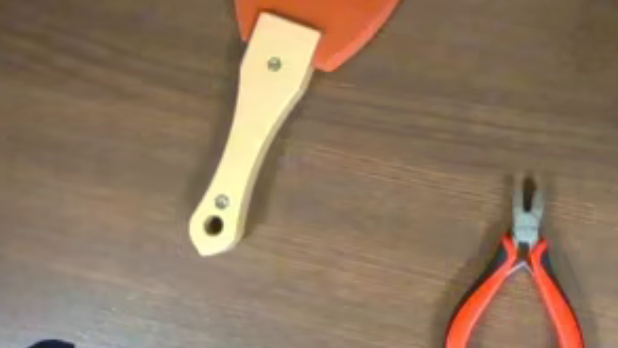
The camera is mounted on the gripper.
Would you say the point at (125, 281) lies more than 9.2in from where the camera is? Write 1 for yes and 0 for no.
1
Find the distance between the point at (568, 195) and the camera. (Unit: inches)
13.3in
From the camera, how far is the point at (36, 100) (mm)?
410mm
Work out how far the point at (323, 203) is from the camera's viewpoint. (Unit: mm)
369mm
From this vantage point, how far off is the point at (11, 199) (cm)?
41.1cm
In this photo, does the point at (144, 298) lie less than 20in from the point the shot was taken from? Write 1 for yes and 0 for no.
1
